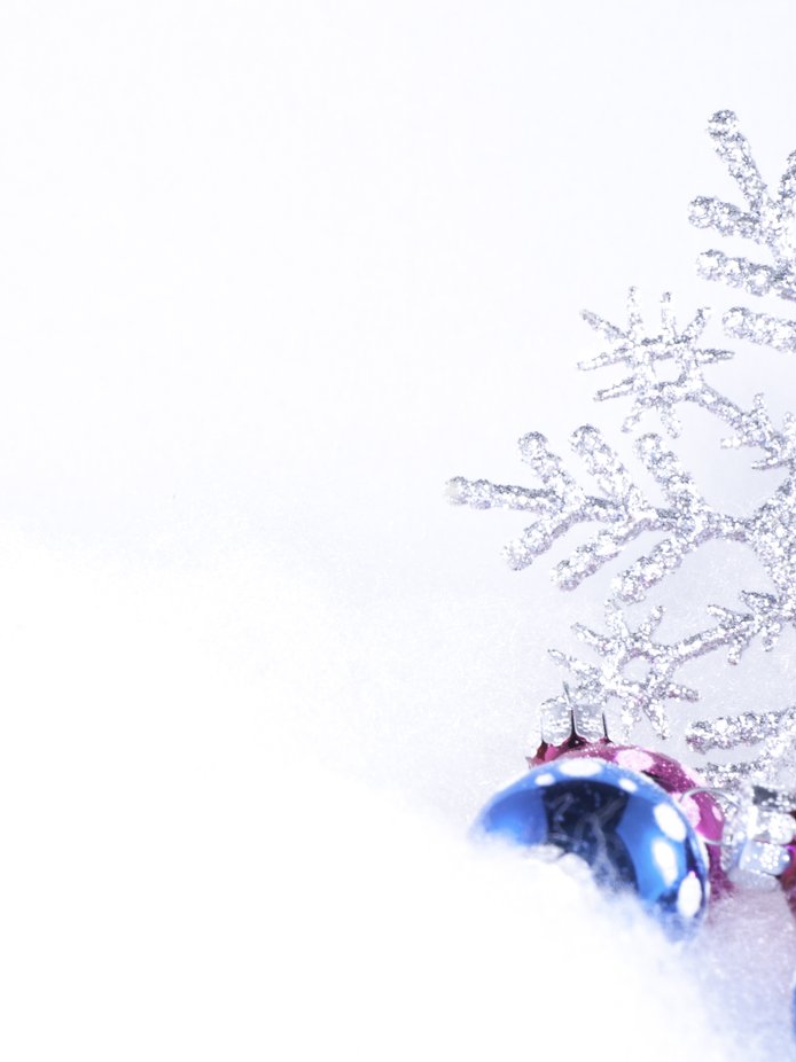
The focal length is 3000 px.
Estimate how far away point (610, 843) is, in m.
0.374
